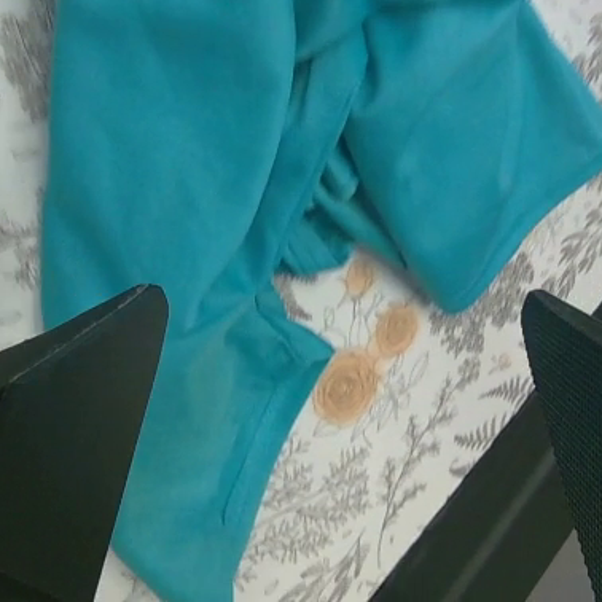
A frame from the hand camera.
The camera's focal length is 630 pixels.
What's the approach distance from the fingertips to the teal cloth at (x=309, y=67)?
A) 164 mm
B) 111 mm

B)

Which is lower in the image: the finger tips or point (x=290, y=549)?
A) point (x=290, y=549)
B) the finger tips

A)

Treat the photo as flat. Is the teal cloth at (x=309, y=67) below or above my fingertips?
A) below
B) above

B)

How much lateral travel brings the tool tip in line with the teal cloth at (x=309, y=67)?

Left 12 mm

